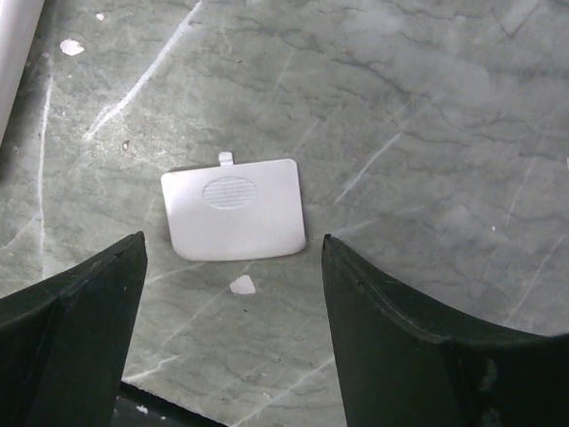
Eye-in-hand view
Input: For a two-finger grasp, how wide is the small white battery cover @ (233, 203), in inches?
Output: Approximately 2.0 in.
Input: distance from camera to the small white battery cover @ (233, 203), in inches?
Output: Approximately 6.0 in.
